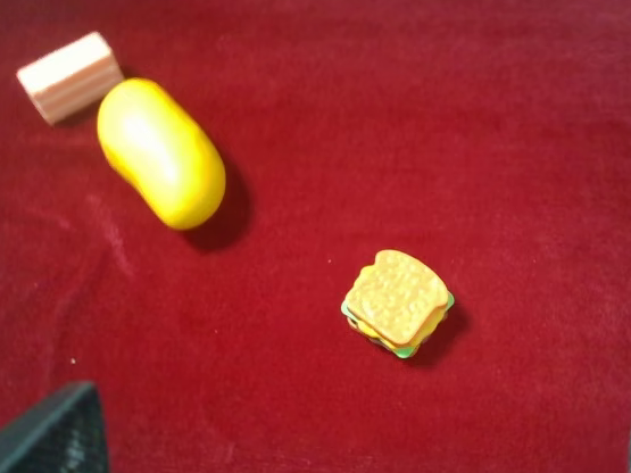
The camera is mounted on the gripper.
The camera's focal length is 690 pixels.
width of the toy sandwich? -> 55 mm
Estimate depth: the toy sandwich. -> 412 mm
